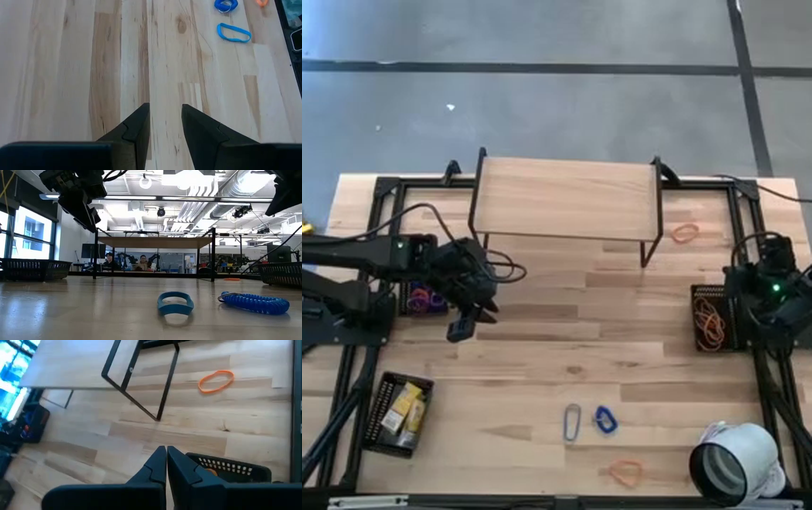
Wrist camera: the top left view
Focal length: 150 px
Between pixel 280,28 and pixel 56,34, the object deeper in the scene is pixel 280,28.
The direct distance between pixel 39,105 and pixel 280,28 works out to 49.0 cm.
As for pixel 39,105 and pixel 287,130, the farther away is pixel 287,130.
The picture puts pixel 72,92 at a depth of 21.1 cm.
